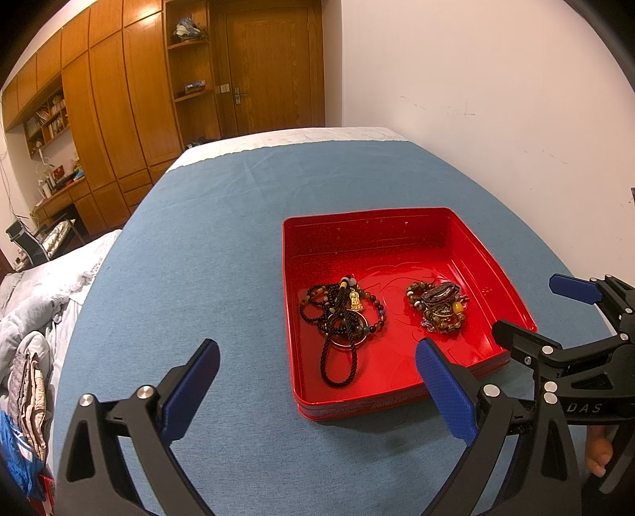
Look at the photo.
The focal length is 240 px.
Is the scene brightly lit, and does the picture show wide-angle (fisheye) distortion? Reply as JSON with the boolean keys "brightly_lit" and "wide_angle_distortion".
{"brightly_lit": true, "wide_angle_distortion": true}
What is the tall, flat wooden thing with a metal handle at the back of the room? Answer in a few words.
A wooden door
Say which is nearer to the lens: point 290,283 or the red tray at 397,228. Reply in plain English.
Point 290,283, by the look of it.
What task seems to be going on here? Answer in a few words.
Sorting or picking up beaded jewellery
